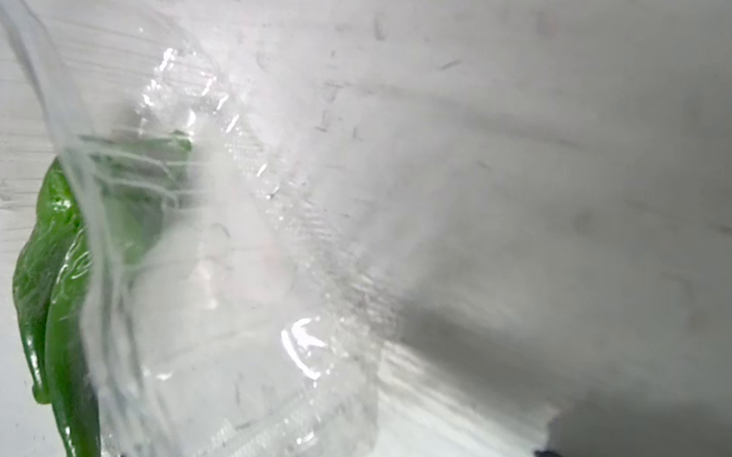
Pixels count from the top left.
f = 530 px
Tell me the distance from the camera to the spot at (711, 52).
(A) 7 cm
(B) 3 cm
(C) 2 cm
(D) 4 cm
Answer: A
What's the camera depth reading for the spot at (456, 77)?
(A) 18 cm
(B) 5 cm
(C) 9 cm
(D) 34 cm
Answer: C
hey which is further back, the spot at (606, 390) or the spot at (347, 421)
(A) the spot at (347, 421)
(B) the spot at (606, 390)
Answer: A
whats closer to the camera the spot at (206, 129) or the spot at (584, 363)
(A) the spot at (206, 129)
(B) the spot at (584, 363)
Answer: B
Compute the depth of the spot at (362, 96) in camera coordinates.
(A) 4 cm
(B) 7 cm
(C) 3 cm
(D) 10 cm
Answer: D
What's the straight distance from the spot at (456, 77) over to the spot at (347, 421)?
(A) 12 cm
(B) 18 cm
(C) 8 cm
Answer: C
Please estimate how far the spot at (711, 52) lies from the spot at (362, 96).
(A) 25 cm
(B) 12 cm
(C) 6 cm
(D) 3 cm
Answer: C
